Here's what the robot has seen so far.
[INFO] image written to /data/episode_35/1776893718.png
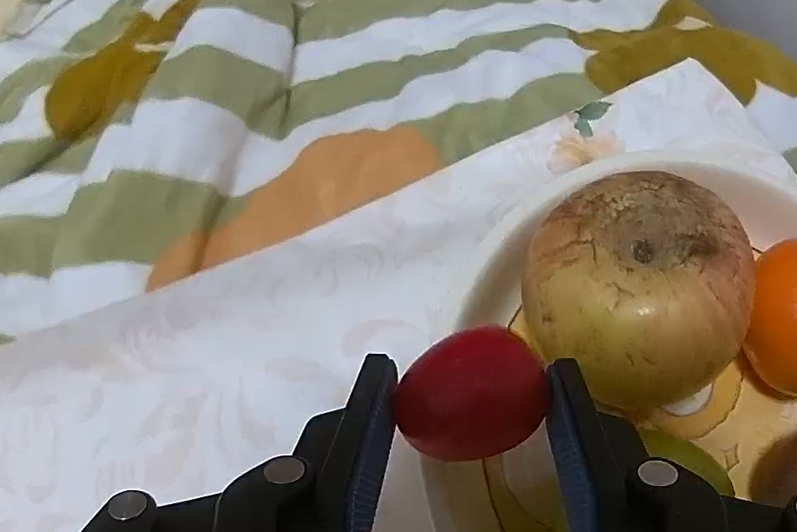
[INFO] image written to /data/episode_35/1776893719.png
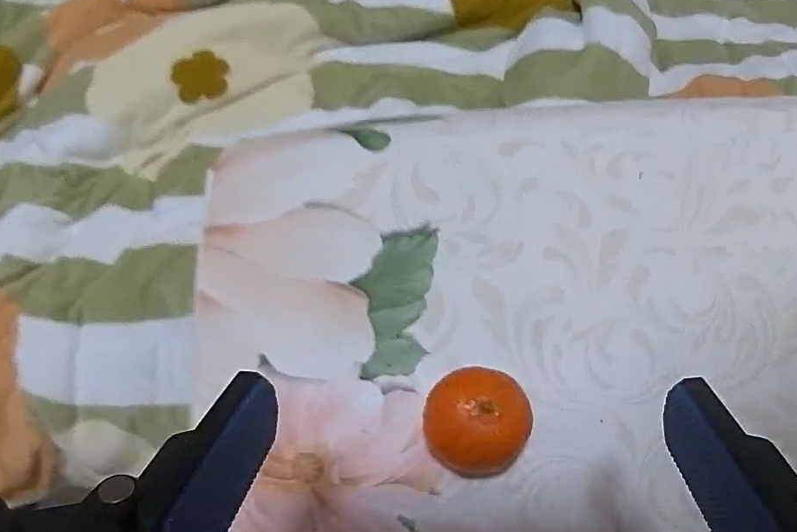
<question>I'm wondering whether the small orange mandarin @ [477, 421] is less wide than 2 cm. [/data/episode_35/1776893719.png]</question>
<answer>No.</answer>
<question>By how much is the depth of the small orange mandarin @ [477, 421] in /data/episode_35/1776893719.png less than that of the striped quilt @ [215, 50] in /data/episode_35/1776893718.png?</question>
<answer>27.3 cm.</answer>
